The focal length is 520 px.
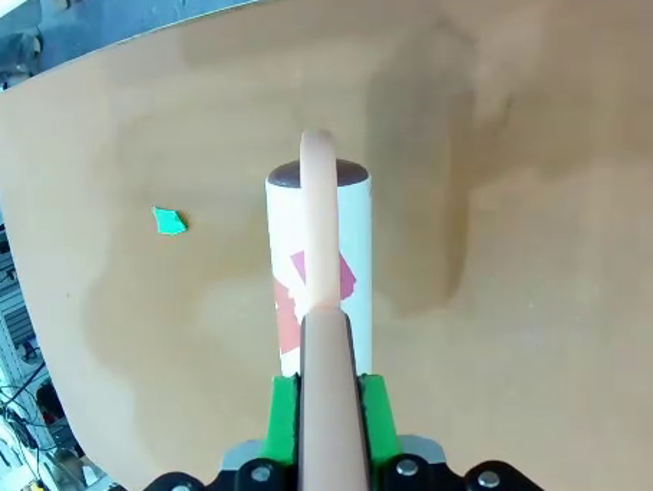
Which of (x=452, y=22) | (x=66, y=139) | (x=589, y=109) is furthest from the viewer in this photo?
(x=66, y=139)

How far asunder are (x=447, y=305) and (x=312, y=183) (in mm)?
123

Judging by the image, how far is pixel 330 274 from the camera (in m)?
0.173

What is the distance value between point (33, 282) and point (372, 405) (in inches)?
25.60

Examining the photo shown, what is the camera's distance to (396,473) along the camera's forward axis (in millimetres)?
103

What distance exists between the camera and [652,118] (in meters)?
0.174

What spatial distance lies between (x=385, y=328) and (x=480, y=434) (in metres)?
0.081

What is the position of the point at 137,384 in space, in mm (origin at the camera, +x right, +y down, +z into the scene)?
(-204, 145, 518)

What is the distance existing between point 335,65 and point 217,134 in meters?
0.103

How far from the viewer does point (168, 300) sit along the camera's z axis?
0.421m

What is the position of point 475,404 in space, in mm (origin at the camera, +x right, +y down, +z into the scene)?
(81, 85, 265)

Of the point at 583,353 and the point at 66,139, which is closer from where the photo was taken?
the point at 583,353

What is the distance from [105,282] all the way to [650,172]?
472 mm

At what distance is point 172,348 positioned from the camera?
1.454ft

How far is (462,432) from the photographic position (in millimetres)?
275

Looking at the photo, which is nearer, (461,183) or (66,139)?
(461,183)

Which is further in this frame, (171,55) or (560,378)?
(171,55)

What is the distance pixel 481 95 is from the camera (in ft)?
0.711

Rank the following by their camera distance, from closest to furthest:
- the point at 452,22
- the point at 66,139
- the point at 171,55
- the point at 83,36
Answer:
the point at 452,22, the point at 171,55, the point at 66,139, the point at 83,36

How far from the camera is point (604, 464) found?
224mm

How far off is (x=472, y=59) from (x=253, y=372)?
0.269 metres

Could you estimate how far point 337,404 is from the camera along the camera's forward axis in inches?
4.95

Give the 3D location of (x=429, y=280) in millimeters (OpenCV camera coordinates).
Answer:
(53, 18, 261)
